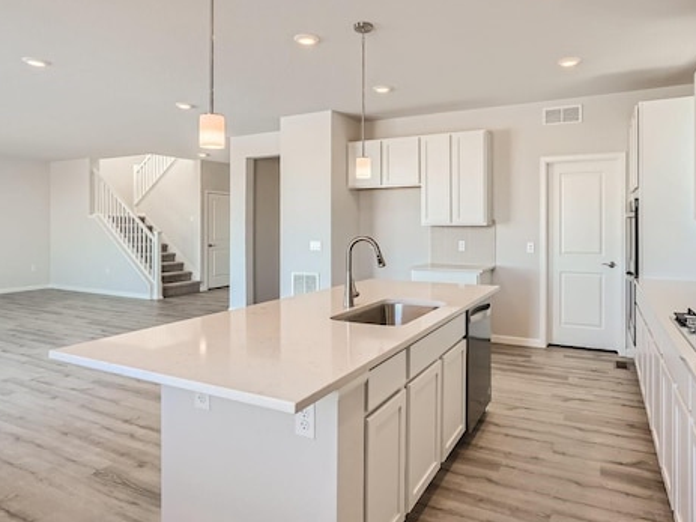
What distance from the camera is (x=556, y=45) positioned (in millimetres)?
3290

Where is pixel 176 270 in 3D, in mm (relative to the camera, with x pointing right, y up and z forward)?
(-3493, -171, 9892)

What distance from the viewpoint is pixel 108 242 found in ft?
31.1

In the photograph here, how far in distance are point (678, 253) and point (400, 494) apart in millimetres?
2810

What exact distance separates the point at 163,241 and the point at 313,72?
736 centimetres

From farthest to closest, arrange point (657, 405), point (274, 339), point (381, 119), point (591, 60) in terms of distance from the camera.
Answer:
point (381, 119) → point (591, 60) → point (657, 405) → point (274, 339)

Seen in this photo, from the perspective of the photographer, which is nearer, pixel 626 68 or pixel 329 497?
pixel 329 497

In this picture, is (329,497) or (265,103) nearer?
(329,497)

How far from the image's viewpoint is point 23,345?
5.56 metres

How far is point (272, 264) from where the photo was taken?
786cm

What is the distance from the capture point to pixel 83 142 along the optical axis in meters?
7.77

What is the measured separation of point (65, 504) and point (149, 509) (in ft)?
1.40

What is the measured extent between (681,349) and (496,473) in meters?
1.27

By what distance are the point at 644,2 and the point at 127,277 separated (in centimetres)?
909

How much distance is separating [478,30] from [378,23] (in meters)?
0.70

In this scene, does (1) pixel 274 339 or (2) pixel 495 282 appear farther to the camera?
(2) pixel 495 282

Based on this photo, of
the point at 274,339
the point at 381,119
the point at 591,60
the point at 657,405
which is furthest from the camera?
the point at 381,119

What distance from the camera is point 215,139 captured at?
2215 millimetres

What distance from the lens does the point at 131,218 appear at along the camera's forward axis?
9478mm

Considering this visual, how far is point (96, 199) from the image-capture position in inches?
381

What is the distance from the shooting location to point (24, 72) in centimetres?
433

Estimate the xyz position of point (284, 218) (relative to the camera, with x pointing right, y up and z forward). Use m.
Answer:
(-0.76, 0.52, 5.75)

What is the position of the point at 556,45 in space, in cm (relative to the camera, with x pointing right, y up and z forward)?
(155, 159, 329)
